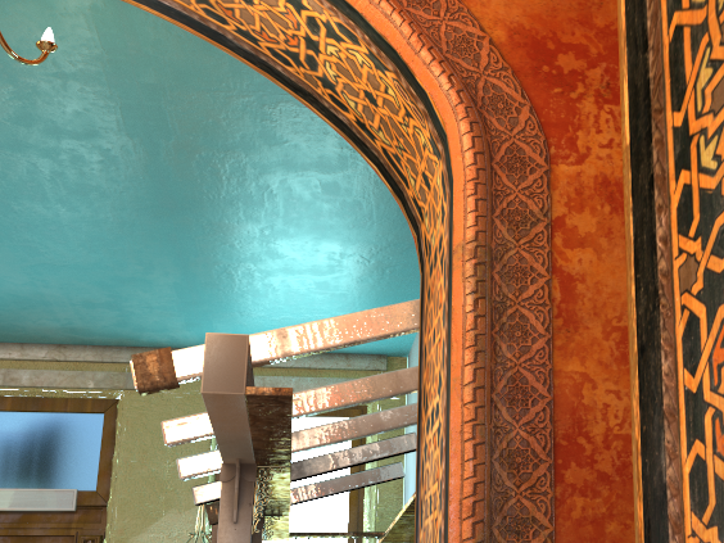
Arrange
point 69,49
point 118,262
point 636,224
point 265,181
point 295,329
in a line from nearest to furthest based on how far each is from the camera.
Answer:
1. point 636,224
2. point 295,329
3. point 69,49
4. point 265,181
5. point 118,262

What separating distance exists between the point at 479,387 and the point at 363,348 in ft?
25.9

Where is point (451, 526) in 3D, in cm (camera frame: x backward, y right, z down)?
(-363, 32, 86)

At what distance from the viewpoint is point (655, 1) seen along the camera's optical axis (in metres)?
1.71

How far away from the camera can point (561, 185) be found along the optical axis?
4087 mm

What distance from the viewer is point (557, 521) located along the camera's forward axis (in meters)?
3.65

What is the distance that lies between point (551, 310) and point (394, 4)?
4.29 ft

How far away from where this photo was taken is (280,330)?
512 cm

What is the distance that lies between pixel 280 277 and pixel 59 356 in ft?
10.5

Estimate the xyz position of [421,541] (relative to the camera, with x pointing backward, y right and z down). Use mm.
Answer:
(-4455, 268, 1107)

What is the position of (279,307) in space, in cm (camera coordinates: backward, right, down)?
(-1036, -72, 34)

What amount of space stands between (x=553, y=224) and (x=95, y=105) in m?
3.68

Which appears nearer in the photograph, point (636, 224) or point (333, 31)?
point (636, 224)

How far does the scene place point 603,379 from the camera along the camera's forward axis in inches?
151

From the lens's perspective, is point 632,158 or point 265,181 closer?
point 632,158

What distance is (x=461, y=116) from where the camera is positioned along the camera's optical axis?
406cm

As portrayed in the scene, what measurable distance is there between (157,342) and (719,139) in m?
10.5

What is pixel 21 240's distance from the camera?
29.4 ft

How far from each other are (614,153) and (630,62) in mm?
2376

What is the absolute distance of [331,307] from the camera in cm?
1032

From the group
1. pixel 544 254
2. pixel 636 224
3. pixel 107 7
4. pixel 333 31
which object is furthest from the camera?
pixel 107 7

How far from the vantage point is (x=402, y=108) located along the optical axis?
457 cm

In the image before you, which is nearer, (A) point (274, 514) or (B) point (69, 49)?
(B) point (69, 49)
